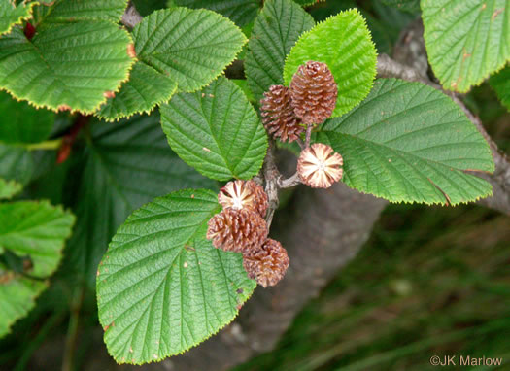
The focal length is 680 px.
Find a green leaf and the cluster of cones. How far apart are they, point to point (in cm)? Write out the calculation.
Green leaf: at (410, 147), depth ≈ 17.7 cm
Cluster of cones: at (248, 231), depth ≈ 15.8 cm
Offset across the image ≈ 4.7 cm
Depth offset = 17.7 − 15.8 = 1.9 cm
Distance = √(offset across the image² + depth offset²) = √(4.7² + 1.9²) = 5.1 cm
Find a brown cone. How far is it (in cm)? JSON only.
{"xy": [313, 92], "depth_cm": 15.9}
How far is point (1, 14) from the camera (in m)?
0.15
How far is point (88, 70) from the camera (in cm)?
15.7
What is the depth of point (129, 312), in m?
0.18
